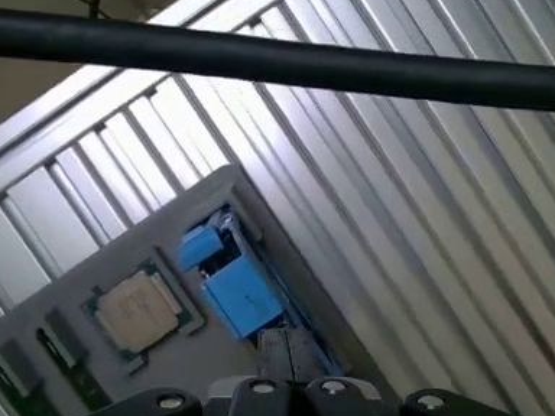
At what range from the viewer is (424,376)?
0.38 meters

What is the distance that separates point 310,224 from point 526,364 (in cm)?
17.1

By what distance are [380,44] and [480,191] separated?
0.11m

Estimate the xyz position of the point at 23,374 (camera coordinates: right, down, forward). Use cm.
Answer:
(-15.9, 10.5, 34.8)

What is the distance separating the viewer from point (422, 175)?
14.61 inches

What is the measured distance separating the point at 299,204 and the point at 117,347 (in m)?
0.15

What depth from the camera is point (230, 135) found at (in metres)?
0.36

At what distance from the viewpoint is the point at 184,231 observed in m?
0.33

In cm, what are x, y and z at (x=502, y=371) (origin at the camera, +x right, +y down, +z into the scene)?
(14.8, 10.8, 38.4)

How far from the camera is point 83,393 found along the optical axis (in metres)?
0.35

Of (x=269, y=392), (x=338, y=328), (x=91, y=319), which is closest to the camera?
(x=269, y=392)

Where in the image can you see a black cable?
(244,54)

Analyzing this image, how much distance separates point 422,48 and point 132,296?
0.24 metres

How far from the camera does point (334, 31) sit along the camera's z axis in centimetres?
36.3

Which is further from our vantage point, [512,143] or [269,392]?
[512,143]

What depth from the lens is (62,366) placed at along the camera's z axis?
0.34m

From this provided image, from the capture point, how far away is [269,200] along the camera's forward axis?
36.8 centimetres

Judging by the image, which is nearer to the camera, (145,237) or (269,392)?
(269,392)
